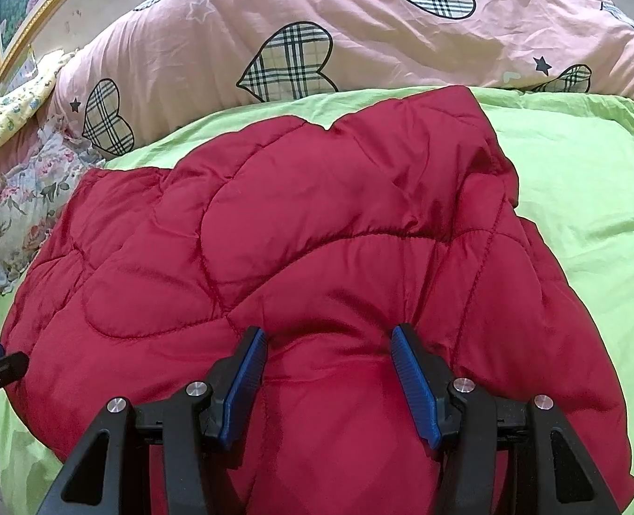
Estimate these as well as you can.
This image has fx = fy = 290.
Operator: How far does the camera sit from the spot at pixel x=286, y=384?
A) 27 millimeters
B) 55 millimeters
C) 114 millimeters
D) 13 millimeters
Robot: C) 114 millimeters
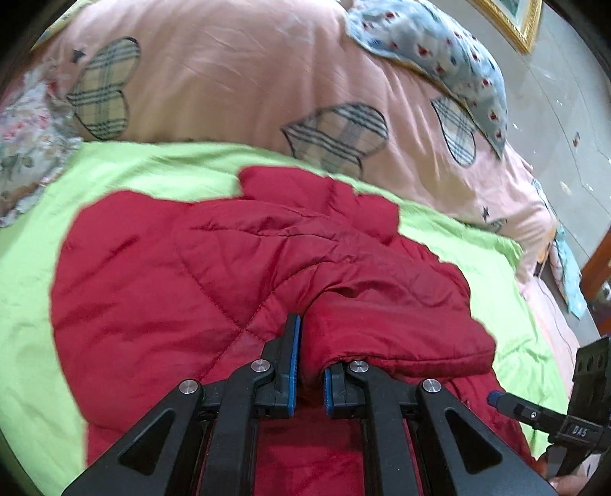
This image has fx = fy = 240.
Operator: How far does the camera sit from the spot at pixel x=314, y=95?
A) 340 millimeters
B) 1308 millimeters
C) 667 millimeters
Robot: A) 340 millimeters
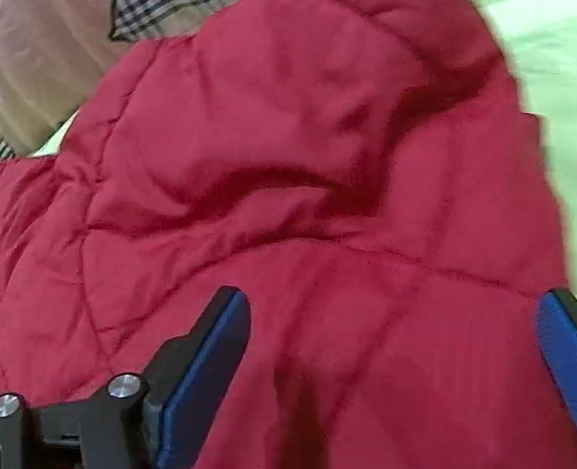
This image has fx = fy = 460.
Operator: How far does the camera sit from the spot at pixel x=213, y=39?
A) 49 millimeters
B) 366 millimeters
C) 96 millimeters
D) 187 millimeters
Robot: D) 187 millimeters
